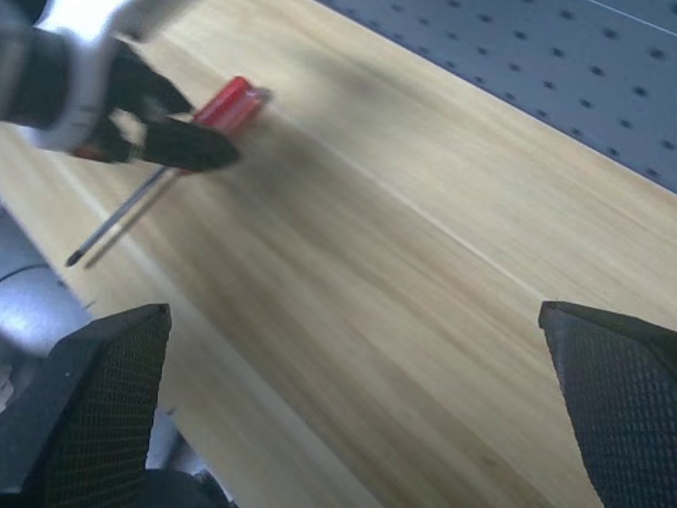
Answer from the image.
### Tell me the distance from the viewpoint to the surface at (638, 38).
26.0 centimeters.

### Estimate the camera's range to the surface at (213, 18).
45.4 centimeters.

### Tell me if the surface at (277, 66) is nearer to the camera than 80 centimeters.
Yes.

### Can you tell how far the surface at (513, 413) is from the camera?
28.0 centimeters.

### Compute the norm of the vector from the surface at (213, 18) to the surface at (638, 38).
32.1 centimeters.

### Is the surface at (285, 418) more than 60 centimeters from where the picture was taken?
No.

